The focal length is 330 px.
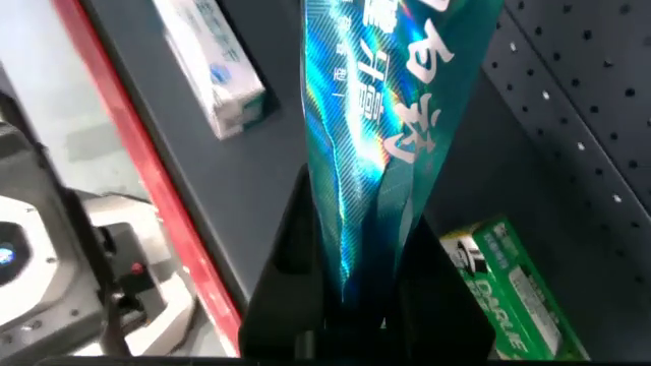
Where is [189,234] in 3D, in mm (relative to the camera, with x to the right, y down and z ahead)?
(-94, 36, 233)

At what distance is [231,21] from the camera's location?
0.914ft

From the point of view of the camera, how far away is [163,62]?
25.9 cm

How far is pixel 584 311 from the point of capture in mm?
279

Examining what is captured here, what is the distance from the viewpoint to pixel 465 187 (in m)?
0.28

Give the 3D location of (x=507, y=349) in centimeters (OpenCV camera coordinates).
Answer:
(13.5, 12.2, 24.2)

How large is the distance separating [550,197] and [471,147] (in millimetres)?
86

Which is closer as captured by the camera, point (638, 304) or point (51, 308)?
point (638, 304)

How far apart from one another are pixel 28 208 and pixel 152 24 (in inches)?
10.16

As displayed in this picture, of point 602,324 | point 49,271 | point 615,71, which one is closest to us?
point 615,71

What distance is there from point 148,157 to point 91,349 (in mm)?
255

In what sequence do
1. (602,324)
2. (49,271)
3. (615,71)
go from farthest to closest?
(49,271) > (602,324) > (615,71)

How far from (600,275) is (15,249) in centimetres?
57.0

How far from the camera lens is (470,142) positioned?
296 mm

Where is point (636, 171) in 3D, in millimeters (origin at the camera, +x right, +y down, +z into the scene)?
(235, -9, 247)

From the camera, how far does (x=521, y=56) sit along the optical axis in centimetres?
28.0

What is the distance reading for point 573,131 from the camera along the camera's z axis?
27.2cm

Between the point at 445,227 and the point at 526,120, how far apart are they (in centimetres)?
13.1

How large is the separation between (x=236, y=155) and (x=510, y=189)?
0.24 metres

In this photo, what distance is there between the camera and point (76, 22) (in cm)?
26.7

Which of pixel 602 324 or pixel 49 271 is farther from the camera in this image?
pixel 49 271

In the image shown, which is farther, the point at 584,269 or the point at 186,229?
the point at 584,269

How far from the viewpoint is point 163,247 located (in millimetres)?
903
